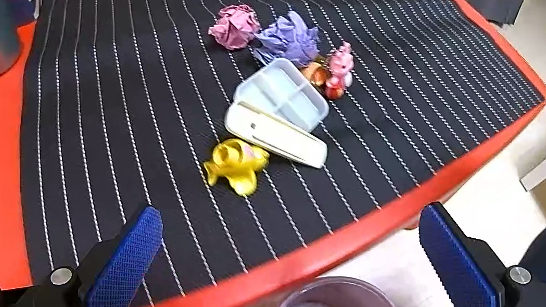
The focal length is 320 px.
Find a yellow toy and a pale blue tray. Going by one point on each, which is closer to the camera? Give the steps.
Yellow toy: at (235, 166), depth ~ 19.2 cm
Pale blue tray: at (282, 93), depth ~ 24.0 cm
Comparison: 19.2 < 24.0
Closer: yellow toy
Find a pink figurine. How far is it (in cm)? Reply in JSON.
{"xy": [337, 73], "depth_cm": 25.5}
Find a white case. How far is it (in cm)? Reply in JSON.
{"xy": [277, 135], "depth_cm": 21.0}
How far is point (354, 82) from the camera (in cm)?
28.7
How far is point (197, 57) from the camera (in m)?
0.272
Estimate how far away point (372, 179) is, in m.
0.226
